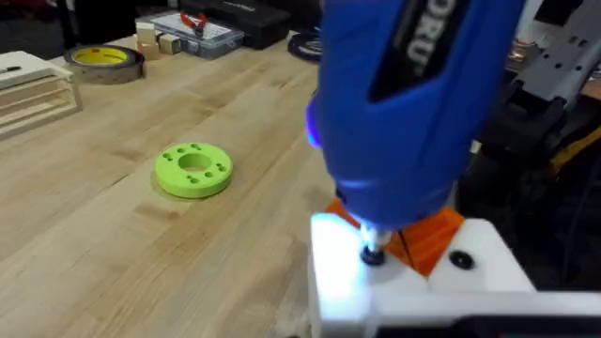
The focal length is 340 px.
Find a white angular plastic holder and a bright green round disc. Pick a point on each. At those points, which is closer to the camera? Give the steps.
White angular plastic holder: at (377, 282), depth ~ 11.9 cm
Bright green round disc: at (192, 171), depth ~ 41.9 cm
Depths: 11.9 < 41.9
Answer: white angular plastic holder
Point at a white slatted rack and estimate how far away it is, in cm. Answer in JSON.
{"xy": [33, 89], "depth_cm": 44.2}
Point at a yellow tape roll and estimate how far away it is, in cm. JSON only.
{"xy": [99, 60], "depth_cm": 58.3}
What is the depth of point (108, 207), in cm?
35.6
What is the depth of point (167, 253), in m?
0.325
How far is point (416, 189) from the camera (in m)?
0.094
